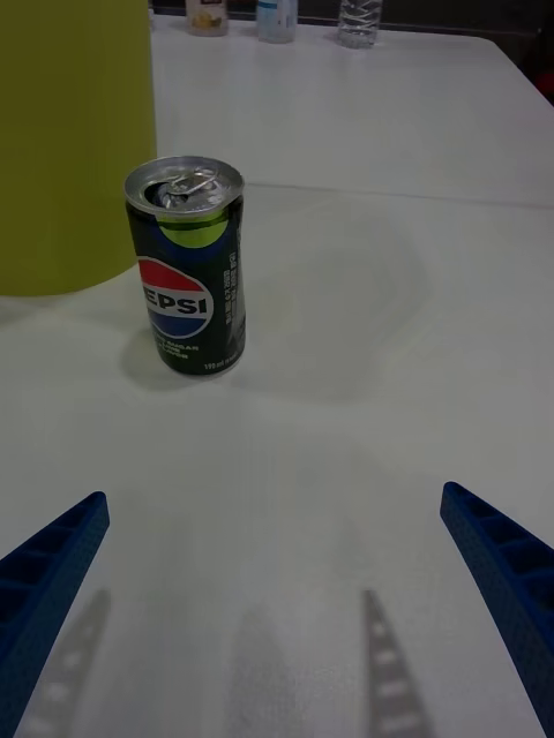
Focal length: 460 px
* **distance from camera to the can:** 20 centimeters
* **gripper opening for the can:** 5 centimeters
* **sensor-to-green bin distance:** 24 centimeters
* **the can max extent:** 11 centimeters
